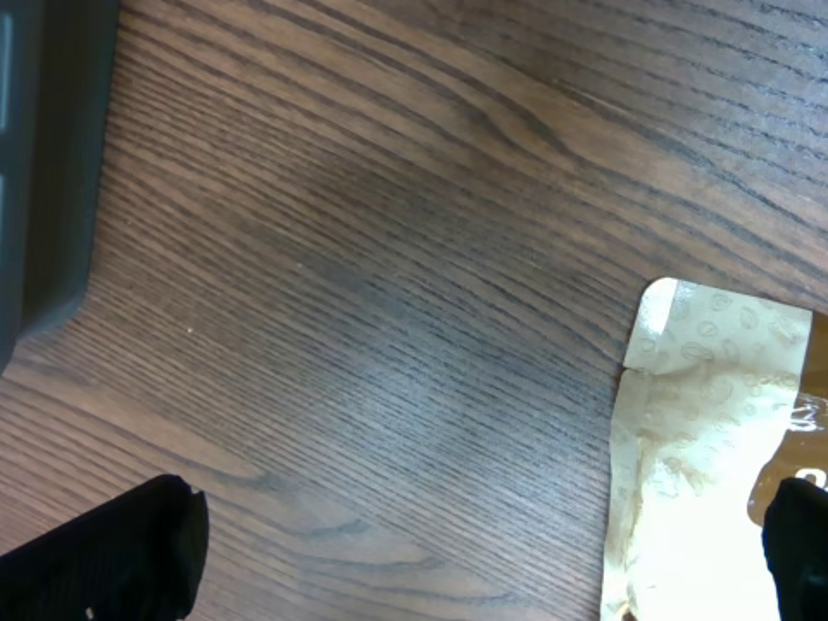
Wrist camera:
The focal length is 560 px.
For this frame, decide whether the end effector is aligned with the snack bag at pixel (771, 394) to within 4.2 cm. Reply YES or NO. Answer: NO
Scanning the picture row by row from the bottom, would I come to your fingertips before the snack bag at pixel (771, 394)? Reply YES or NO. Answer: YES
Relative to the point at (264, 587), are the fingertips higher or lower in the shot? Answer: Higher
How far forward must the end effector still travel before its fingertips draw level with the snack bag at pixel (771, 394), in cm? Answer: Around 6.0 cm
